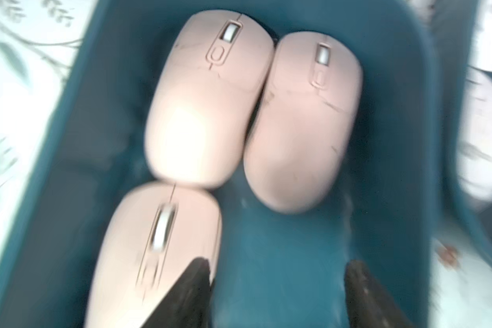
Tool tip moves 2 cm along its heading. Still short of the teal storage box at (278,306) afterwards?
Yes
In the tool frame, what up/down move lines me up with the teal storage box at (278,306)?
Down by 8.2 cm
